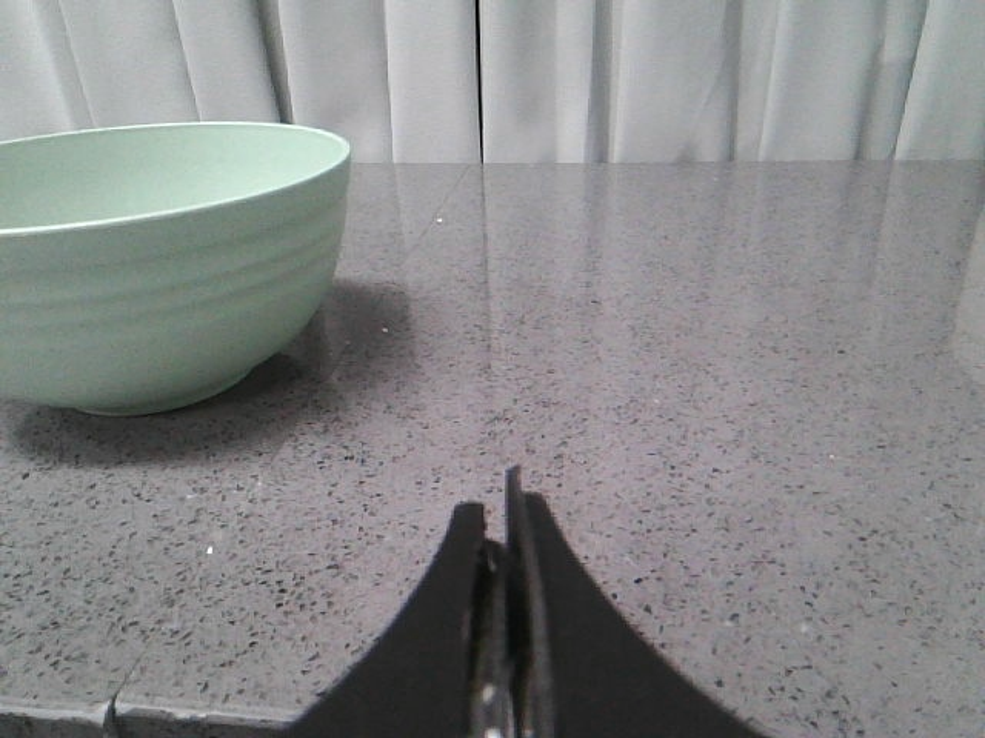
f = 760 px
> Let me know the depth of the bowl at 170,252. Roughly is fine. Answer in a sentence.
Along the camera's viewing axis, the bowl at 170,252 is 249 millimetres out.
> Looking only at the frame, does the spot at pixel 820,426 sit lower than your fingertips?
No.
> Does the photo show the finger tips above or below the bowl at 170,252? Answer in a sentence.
In the photo, the finger tips are below the bowl at 170,252.
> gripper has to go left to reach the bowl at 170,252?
yes
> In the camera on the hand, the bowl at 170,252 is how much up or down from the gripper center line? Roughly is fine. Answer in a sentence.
According to the wrist camera, the bowl at 170,252 sits relative to the claw's center line at 14 millimetres up.
